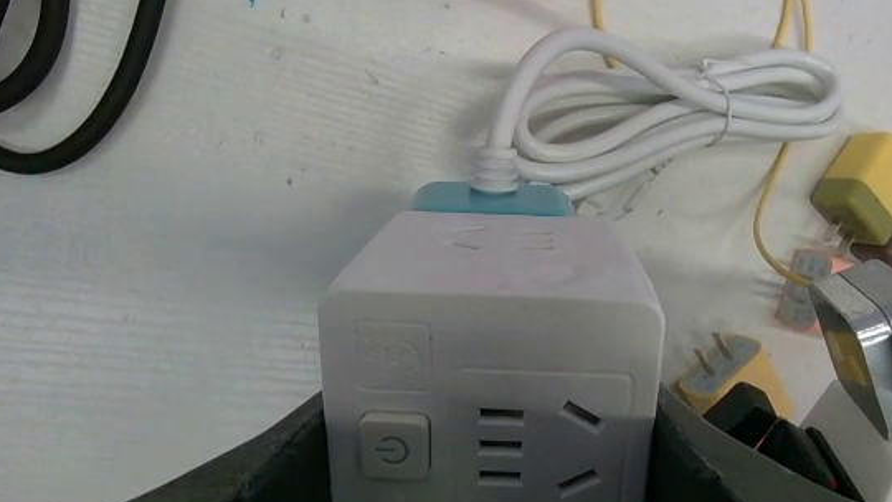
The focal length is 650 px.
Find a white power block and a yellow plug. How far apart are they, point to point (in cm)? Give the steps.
White power block: at (493, 344), depth ≈ 10.9 cm
Yellow plug: at (874, 179), depth ≈ 31.8 cm
Difference across the image ≈ 18.6 cm
Depth difference = 31.8 - 10.9 = 20.9 cm
Straight-line distance = sqrt(difference across the image^2 + depth difference^2) = sqrt(18.6^2 + 20.9^2) = 28.0 cm
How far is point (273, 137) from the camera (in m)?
0.23
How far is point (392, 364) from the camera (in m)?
0.11
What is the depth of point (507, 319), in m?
0.11
